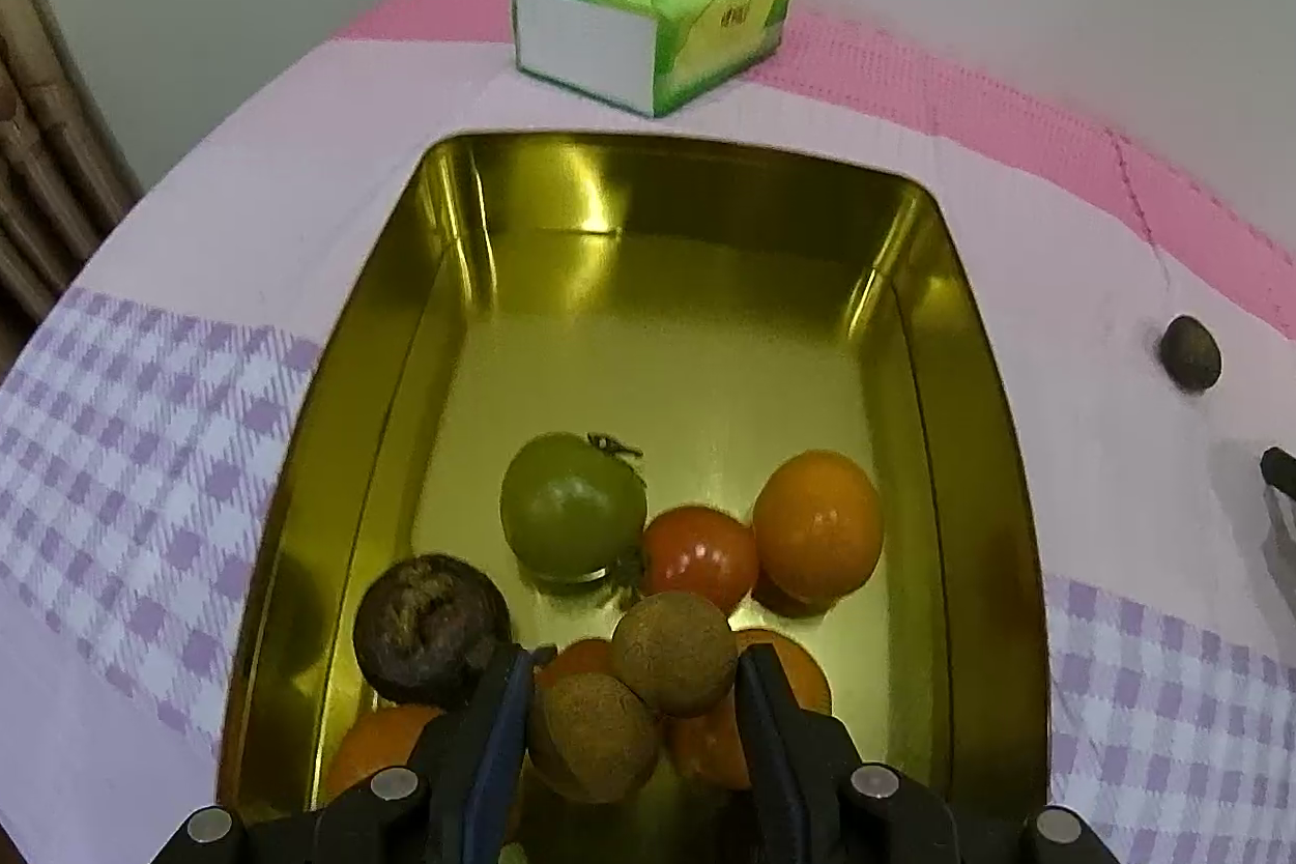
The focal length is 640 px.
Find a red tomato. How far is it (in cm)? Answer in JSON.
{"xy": [699, 558], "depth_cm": 15.0}
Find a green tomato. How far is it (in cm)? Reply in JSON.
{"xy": [573, 505], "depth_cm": 15.0}
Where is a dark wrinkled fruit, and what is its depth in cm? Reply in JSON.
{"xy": [430, 631], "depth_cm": 14.1}
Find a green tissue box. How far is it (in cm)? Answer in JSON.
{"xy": [653, 25], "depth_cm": 22.7}
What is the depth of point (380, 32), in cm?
33.0
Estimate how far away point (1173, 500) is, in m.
0.193
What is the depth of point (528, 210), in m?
0.217
